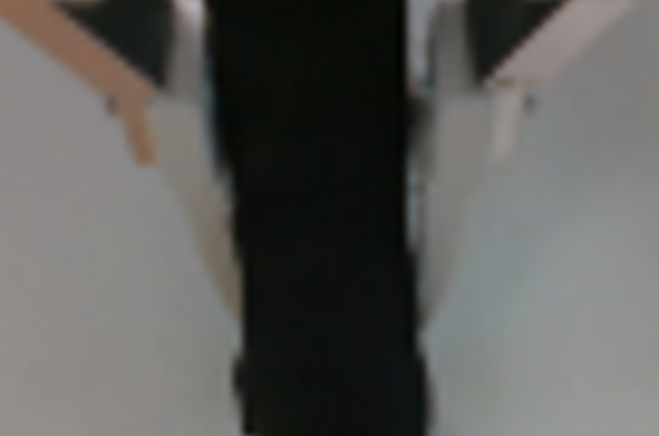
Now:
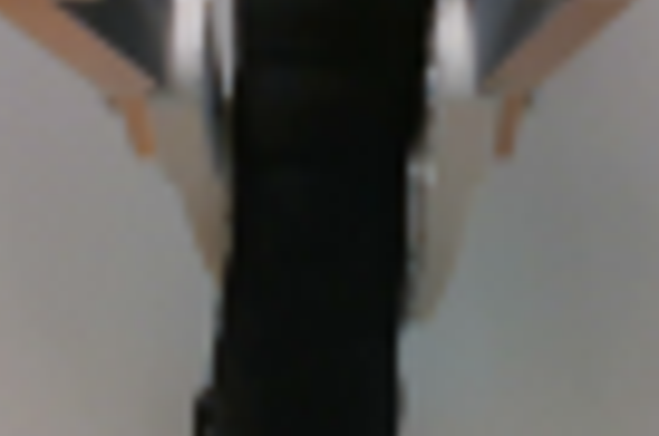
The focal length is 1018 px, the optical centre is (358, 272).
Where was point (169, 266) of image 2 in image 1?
out of view
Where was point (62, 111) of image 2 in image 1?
out of view
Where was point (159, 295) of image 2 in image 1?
out of view
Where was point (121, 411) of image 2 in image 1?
out of view
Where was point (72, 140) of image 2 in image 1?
out of view
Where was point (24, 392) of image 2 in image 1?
out of view
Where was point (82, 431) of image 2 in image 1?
out of view
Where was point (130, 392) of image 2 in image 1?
out of view
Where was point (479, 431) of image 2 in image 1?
out of view
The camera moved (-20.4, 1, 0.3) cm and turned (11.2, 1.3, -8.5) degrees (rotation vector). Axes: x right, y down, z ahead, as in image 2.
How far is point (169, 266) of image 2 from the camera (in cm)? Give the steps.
Match in image 1: out of view, so can't triangulate
Depth by eye ≈ 31.9 cm
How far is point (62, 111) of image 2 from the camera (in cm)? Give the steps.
Match in image 1: out of view, so can't triangulate
Depth by eye ≈ 32.9 cm
